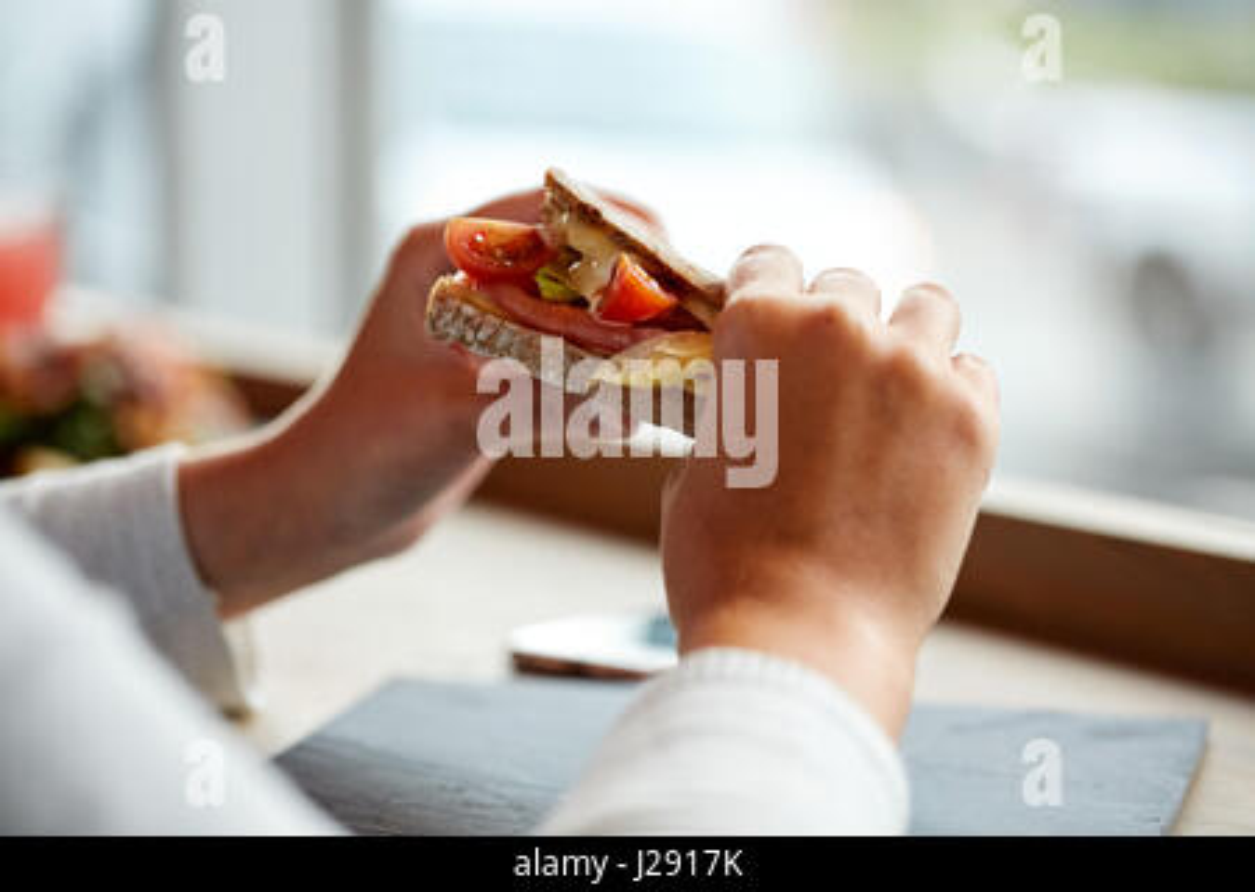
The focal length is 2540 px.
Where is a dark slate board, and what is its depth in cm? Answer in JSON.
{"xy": [564, 723], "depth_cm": 79.2}
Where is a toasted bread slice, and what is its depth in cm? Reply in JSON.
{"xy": [525, 347], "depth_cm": 71.8}
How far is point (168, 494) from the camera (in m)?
0.790
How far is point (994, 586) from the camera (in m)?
0.898
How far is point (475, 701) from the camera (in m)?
0.812
